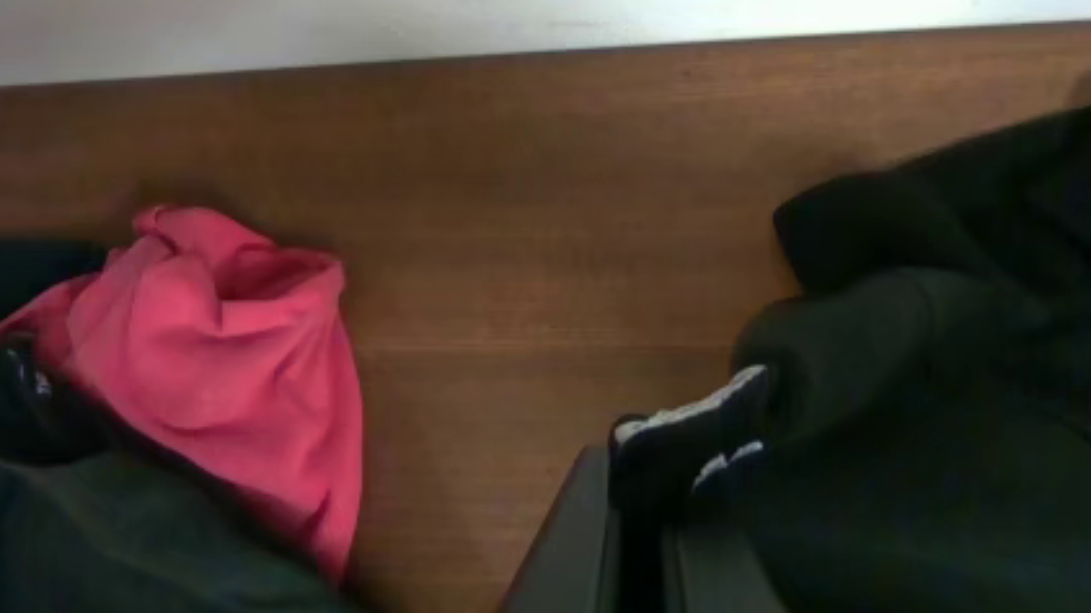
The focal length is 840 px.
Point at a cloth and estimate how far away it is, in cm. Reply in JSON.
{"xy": [197, 340], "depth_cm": 35.1}
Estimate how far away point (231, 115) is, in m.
0.434
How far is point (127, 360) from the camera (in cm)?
34.3
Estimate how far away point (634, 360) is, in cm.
38.0
